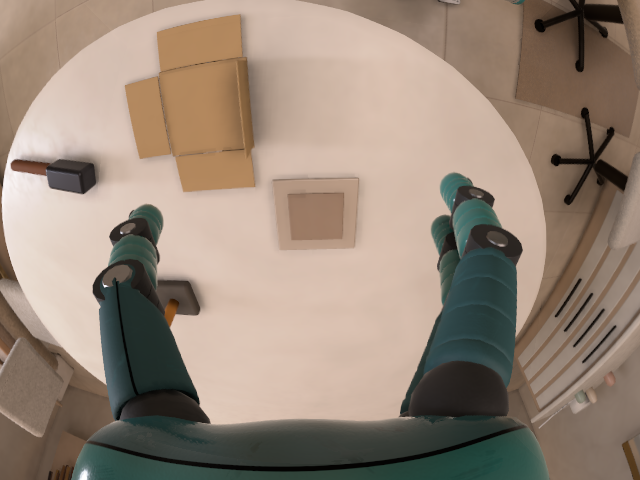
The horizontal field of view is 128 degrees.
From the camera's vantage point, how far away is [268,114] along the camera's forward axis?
1.169 feet

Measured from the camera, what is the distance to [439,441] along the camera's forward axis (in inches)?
1.13

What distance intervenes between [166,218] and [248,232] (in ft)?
0.49

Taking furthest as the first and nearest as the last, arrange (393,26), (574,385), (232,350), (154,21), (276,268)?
1. (574,385)
2. (393,26)
3. (232,350)
4. (276,268)
5. (154,21)

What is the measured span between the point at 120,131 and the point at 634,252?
2.37 metres

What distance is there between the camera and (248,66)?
31.6cm

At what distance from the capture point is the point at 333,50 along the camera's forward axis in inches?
12.13

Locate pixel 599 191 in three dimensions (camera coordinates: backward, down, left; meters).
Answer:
(-1.290, -0.339, -1.952)

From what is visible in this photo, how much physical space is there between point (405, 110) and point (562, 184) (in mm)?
1644

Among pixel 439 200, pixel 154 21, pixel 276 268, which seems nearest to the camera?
pixel 154 21

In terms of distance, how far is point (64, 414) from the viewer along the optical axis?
2.61 meters

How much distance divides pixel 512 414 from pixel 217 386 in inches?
166.11

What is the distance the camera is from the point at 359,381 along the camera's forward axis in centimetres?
79.4

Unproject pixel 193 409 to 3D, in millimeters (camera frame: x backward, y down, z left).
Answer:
(-48, 35, 26)

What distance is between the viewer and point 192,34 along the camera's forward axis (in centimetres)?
27.7

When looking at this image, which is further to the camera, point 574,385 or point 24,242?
point 574,385

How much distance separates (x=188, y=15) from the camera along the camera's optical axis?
0.865 feet

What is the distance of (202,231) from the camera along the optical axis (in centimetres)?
46.2

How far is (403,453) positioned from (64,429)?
17.860ft

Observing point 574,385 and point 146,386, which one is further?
point 574,385

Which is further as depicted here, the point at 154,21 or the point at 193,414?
the point at 154,21

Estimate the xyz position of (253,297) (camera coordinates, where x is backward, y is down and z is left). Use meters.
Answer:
(-0.558, 0.116, 0.134)

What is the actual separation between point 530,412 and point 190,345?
4.54m
